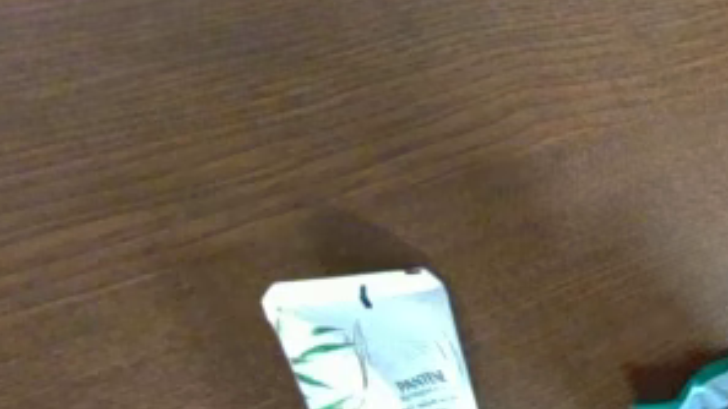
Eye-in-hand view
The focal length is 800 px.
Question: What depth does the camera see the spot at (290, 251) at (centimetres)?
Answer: 28.3 cm

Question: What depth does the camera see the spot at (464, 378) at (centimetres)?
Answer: 25.9 cm

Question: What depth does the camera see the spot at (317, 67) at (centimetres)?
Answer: 30.8 cm

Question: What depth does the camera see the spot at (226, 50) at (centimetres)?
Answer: 30.3 cm

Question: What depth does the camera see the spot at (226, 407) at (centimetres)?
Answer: 26.1 cm

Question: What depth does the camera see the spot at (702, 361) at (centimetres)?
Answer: 30.1 cm

